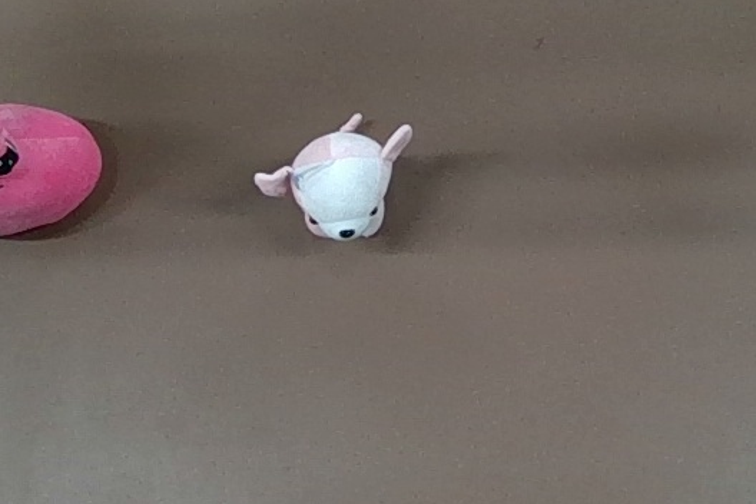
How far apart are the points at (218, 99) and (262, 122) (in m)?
0.065
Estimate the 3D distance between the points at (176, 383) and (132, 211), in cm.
21.6
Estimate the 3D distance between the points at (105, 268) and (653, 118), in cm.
68.1
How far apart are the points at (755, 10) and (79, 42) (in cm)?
86.7
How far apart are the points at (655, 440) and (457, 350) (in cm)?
23.5
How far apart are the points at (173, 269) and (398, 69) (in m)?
0.366
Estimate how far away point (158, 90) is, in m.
1.185
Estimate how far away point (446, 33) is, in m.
1.204
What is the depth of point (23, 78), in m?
1.196
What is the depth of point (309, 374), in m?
1.053
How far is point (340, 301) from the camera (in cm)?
108.4
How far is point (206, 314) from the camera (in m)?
1.082
